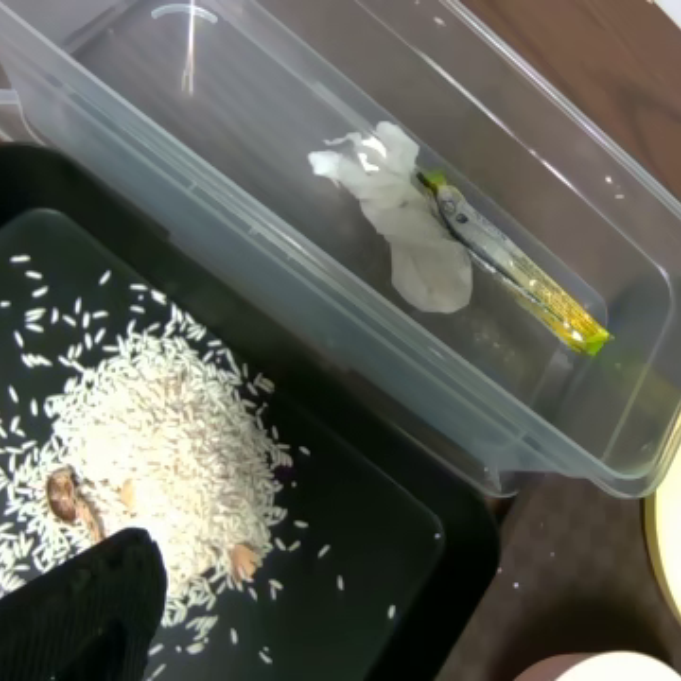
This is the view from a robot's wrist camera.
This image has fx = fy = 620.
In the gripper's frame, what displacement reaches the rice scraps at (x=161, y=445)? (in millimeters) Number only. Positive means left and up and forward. (+114, -83, +146)
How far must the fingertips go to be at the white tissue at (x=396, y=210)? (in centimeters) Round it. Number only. 22
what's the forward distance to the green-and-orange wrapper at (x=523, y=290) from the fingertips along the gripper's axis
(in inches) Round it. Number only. 9
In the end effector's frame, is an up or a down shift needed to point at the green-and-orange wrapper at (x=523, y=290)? down
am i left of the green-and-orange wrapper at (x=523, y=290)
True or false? True
